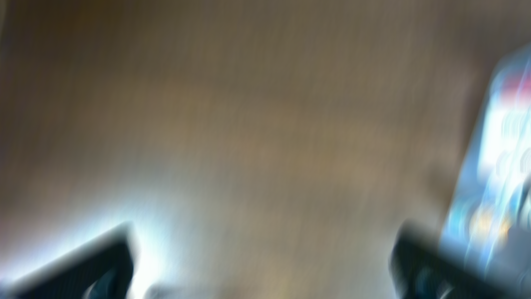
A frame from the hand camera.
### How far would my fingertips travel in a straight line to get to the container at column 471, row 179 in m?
0.367 meters

